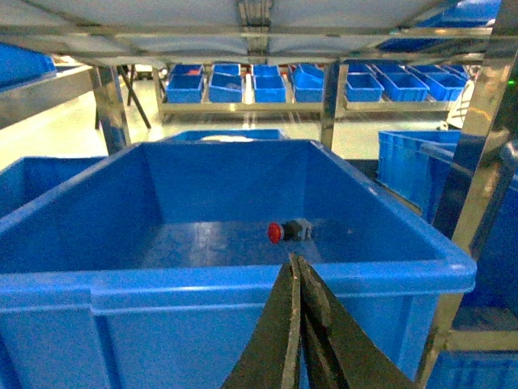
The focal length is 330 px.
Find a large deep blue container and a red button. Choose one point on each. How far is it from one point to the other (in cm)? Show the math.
Large deep blue container: pixel (401, 166), depth ~ 91.1 cm
Red button: pixel (276, 232), depth ~ 58.8 cm
Offset across the image ~ 39.1 cm
Depth offset = 91.1 - 58.8 = 32.3 cm
Distance = sqrt(offset across the image**2 + depth offset**2) = sqrt(39.1**2 + 32.3**2) = 50.7 cm
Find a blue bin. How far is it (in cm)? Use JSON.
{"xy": [146, 295], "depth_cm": 18.1}
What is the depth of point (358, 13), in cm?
39.3
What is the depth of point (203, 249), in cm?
59.0
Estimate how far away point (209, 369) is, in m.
0.219
